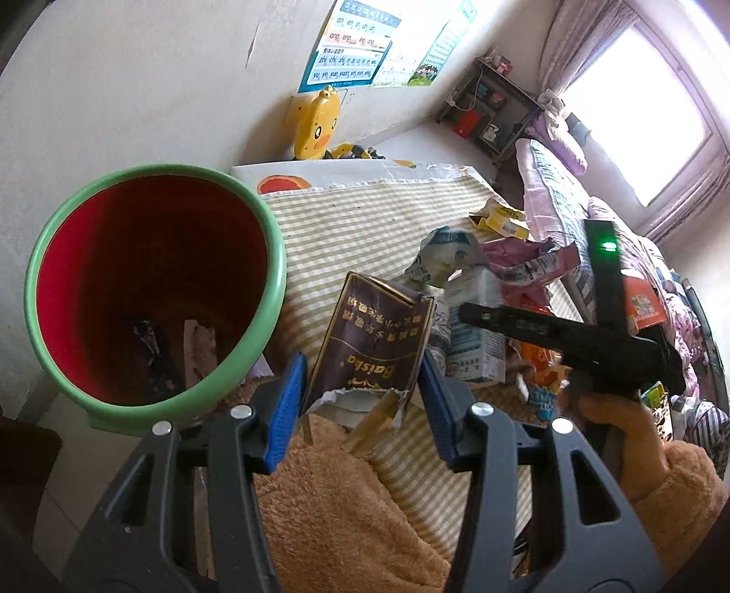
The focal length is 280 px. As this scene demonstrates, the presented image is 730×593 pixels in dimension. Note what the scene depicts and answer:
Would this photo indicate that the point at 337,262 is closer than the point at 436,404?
No

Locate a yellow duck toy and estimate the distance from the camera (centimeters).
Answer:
[315,122], 60.9 centimeters

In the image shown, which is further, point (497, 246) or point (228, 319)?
point (228, 319)

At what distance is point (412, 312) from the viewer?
0.376 ft

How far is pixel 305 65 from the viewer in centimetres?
50.3

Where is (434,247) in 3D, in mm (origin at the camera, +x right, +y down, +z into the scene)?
(64, -36, 249)

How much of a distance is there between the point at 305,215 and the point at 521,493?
405 millimetres

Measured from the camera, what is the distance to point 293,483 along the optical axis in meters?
0.14

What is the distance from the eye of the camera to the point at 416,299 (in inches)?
4.63

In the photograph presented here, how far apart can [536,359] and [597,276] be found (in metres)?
0.14

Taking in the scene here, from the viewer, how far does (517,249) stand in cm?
28.7

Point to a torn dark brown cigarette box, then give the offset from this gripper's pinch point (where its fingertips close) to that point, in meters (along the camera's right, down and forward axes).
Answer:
[374,342], offset (0.005, -0.013, -0.024)

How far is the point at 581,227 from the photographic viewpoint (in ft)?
2.47

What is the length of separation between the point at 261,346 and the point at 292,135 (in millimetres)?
728

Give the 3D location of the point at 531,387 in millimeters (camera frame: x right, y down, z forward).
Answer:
(182, 109, 251)

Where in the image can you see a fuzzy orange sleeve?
(681, 494)

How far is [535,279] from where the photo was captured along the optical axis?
278 millimetres

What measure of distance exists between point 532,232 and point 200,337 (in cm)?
81.5

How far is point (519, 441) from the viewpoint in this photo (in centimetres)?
6.3

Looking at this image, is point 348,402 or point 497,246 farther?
point 497,246
